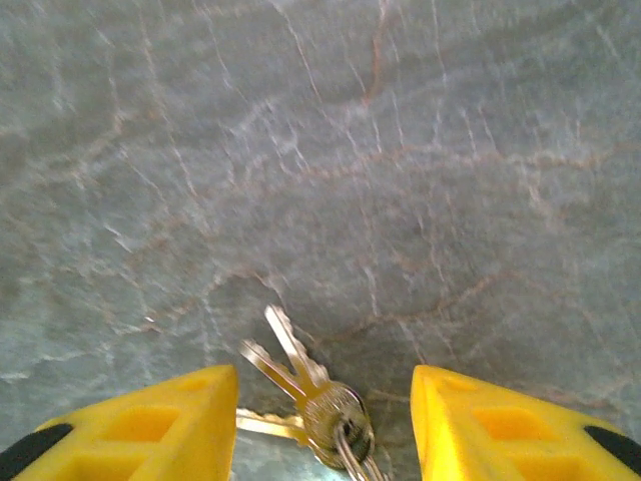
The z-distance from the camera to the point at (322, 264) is 10 cm.
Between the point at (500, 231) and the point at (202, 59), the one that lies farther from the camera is the point at (202, 59).
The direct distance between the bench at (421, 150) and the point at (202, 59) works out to 7 cm.
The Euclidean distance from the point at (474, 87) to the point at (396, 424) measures 9 cm.
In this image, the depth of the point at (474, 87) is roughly 10 cm.
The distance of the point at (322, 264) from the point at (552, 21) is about 8 cm.
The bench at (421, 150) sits 10 cm from the camera.
